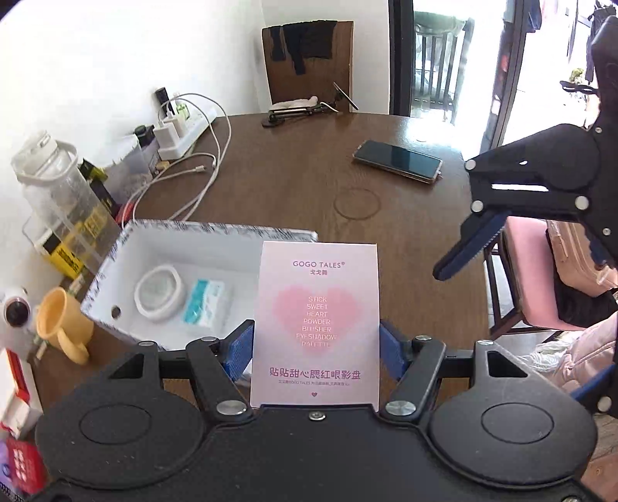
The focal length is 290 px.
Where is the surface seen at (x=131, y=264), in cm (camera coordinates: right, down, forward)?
(-26.7, 1.6, 35.5)

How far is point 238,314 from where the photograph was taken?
1.114ft

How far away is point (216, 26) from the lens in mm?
750

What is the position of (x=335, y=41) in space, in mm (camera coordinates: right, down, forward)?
(73, -819, 887)

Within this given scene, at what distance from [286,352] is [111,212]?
0.598m

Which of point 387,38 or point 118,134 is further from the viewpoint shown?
point 387,38

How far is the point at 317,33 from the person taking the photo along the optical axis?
882mm

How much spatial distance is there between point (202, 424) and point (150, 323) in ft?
1.190

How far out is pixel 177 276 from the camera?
35.4cm

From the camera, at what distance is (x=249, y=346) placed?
0.121 meters

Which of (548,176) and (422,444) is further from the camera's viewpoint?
(548,176)

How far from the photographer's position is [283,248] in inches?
5.62

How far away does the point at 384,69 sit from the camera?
1145 millimetres

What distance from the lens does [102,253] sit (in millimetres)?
391

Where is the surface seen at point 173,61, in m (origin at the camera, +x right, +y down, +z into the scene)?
(-0.424, -0.571, 0.635)

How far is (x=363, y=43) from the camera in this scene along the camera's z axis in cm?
104.9

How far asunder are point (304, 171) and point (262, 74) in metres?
0.925

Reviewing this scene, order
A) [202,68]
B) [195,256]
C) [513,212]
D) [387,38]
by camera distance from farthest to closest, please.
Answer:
[387,38] → [202,68] → [195,256] → [513,212]

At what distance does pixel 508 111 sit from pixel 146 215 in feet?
4.998

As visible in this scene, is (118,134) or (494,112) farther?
(494,112)

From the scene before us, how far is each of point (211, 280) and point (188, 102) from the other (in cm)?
60.1

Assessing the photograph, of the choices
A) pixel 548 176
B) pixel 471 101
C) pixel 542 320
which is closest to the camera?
pixel 548 176

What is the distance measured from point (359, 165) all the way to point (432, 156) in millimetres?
134
